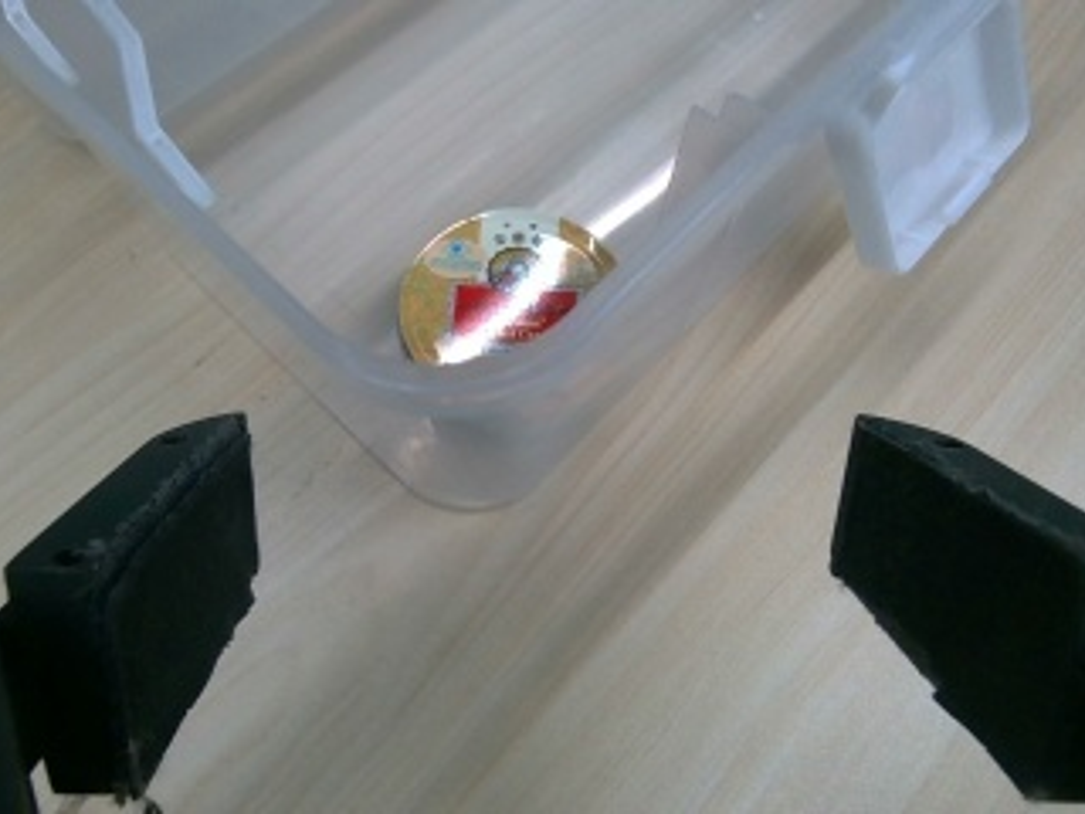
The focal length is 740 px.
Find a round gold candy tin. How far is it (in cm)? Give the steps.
Position in the image: (500, 279)
Edge pixels: (401, 328), (589, 234)
Apparent size = √((589 − 401)² + (328 − 234)²) = 210 px
Actual size ≈ 6.6 cm
Distance from the camera = focal length × actual size ÷ apparent size = 740 × 6.6 ÷ 210 = 23.3 cm
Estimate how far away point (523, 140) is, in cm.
27.7
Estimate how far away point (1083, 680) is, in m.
0.07
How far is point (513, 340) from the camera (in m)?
0.22
